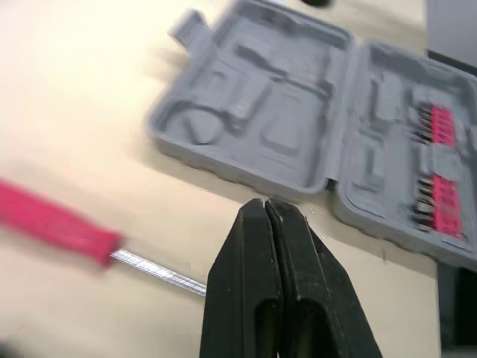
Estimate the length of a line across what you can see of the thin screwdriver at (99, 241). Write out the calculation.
True size ~ 1.7 cm
Edge pixels: (93, 259), (105, 229)
Size in pixels = sqrt((105 - 93)**2 + (259 - 229)**2) = 32 px
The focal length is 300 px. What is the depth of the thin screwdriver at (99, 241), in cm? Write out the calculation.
Depth = focal length * true size / size in pixels = 300 * 1.7 / 32 = 15.9 cm
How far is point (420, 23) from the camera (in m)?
0.358
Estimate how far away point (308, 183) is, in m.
0.196
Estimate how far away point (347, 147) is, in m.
0.202
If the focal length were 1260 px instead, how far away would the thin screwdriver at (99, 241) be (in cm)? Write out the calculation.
Depth = focal length * true size / size in pixels = 1260 * 1.7 / 32 = 66.9 cm
